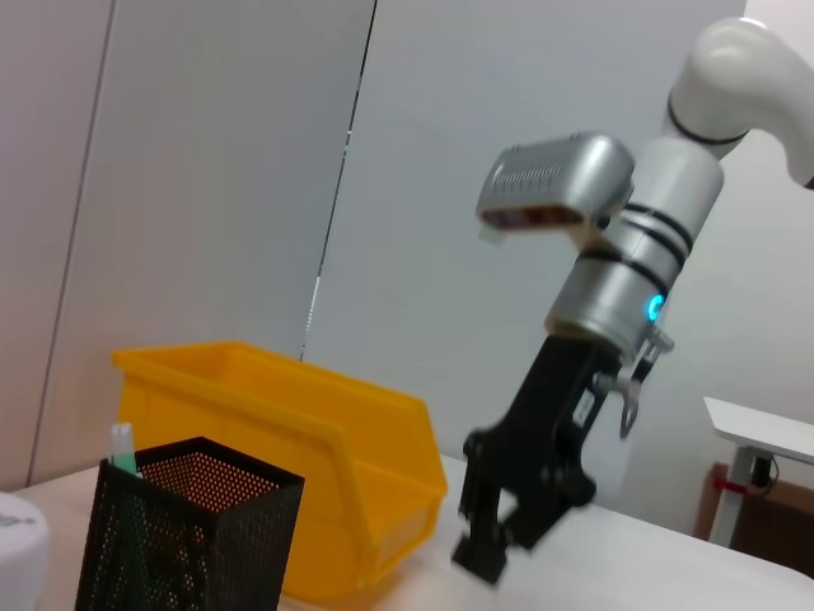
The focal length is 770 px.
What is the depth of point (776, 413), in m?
2.380
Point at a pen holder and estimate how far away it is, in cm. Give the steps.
Pixel: (193, 535)
Endpoints: (92, 515), (287, 550)
Size in the image = sqrt((287 - 92)^2 + (550 - 515)^2) = 198 px
Actual size: about 9.4 cm
Distance = focal length * actual size / size in the image = 770 * 9.4 / 198 = 36.6 cm
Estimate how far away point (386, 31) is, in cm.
86.0
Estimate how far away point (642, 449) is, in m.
2.517
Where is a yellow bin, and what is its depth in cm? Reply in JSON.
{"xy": [351, 527], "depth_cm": 46.1}
